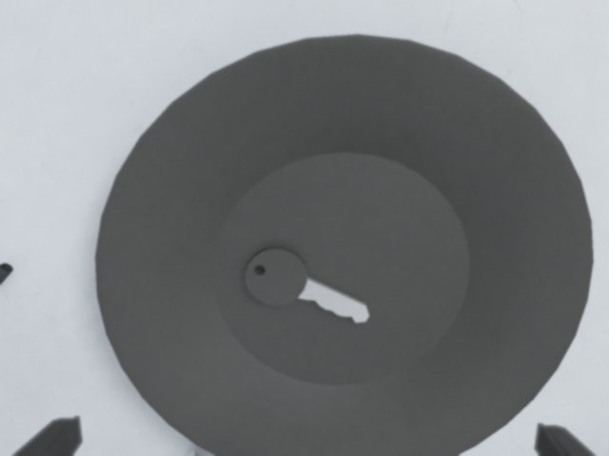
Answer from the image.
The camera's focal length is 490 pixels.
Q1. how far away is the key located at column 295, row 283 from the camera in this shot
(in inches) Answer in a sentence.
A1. The key located at column 295, row 283 lies at roughly 7 inches from the camera.

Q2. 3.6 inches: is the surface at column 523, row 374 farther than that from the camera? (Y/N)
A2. Y

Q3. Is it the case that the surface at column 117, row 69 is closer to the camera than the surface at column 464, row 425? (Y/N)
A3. Y

